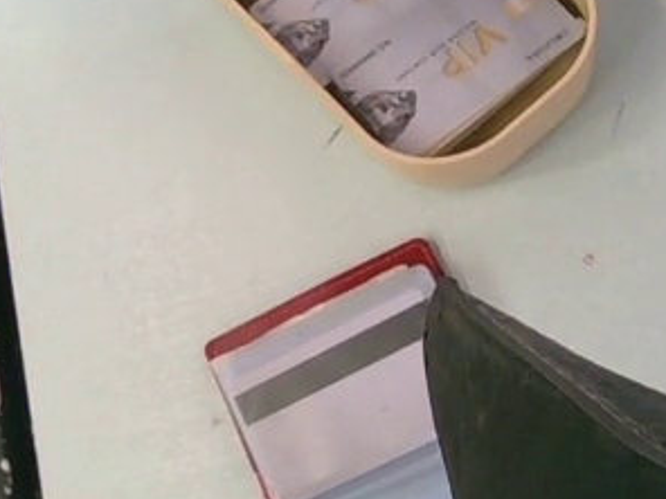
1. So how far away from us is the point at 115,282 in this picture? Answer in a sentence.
The distance from the camera to the point at 115,282 is 17 inches.
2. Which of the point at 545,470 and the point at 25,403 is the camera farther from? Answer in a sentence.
Of the point at 545,470 and the point at 25,403, the one farther from the camera is the point at 25,403.
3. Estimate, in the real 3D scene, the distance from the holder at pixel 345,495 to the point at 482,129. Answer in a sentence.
Between the holder at pixel 345,495 and the point at 482,129, the distance is 6 inches.
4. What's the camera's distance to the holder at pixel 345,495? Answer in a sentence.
The camera is separated from the holder at pixel 345,495 by 15 inches.
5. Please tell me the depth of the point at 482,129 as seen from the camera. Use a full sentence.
The distance between the camera and the point at 482,129 comes out to 16 inches.
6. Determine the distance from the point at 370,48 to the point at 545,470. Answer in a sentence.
The point at 370,48 and the point at 545,470 are 12 inches apart.
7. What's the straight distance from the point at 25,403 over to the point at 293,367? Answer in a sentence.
The point at 293,367 lies at a distance from the point at 25,403 of about 5 inches.
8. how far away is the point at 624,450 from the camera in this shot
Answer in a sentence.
Seen from the camera, the point at 624,450 lies at a depth of 4 inches.
